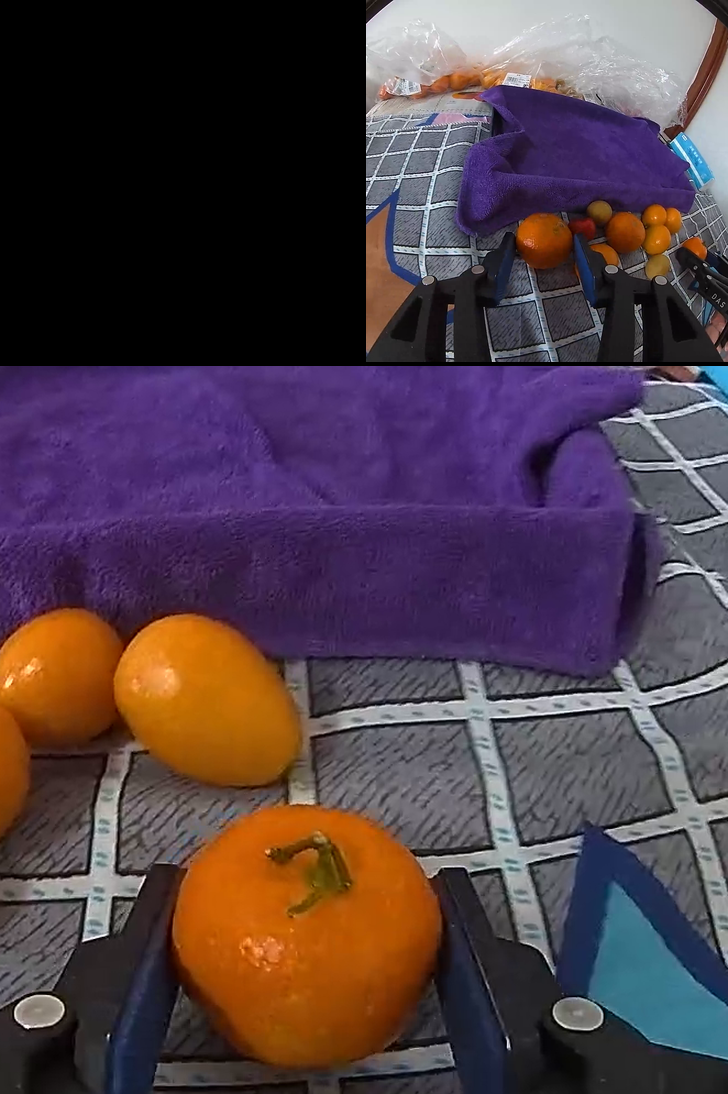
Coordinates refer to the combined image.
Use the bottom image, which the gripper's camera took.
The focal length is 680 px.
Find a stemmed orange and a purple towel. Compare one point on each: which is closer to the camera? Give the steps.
Stemmed orange: pixel (307, 936), depth ≈ 8.8 cm
Purple towel: pixel (185, 492), depth ≈ 21.3 cm
Comparison: 8.8 < 21.3
Closer: stemmed orange
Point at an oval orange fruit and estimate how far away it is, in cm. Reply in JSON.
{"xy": [209, 715], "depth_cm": 13.1}
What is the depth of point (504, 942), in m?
0.092
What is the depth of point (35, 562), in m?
0.150
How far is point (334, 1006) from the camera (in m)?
0.087
